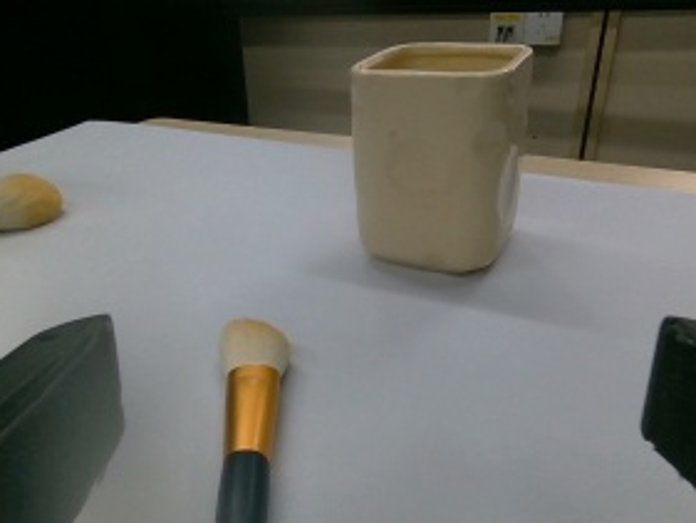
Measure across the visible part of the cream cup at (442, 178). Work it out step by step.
True span ≈ 13.5 cm
Opposite edges: (442, 43), (442, 271)
Apparent span = 271 - 43 = 228 px
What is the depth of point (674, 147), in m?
1.315
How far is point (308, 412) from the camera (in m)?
0.223
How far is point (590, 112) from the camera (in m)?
1.364
